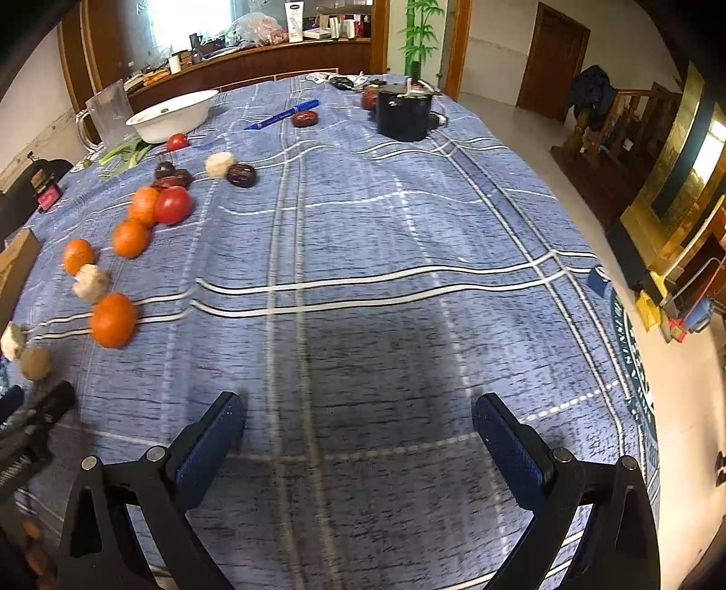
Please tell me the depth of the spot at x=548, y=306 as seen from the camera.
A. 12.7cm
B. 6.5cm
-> A. 12.7cm
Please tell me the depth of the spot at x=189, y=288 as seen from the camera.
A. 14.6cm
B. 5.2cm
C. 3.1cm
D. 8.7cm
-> A. 14.6cm
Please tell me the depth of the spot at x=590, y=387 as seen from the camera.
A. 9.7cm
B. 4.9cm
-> A. 9.7cm
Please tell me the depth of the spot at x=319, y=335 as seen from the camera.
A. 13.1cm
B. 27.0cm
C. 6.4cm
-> A. 13.1cm
